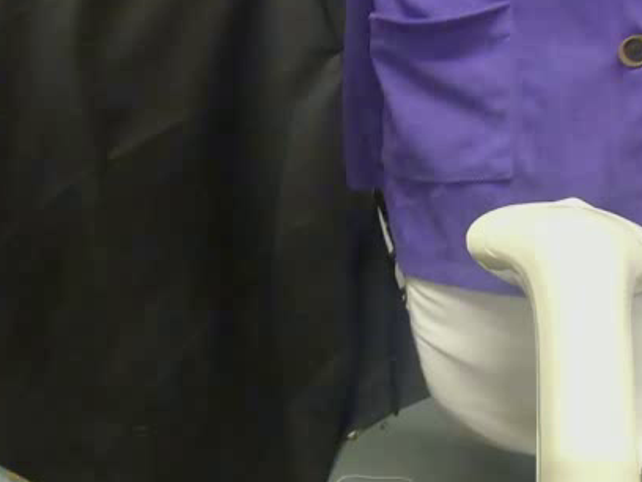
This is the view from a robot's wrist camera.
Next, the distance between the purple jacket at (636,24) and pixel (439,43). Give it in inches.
approx. 5.2 inches
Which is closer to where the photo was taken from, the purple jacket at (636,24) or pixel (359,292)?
the purple jacket at (636,24)
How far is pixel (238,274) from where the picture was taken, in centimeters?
approx. 110.8 centimeters
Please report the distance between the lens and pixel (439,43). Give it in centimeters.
approx. 33.5 centimeters
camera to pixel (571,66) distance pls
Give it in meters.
approx. 0.299 meters
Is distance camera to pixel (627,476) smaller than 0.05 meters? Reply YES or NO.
NO
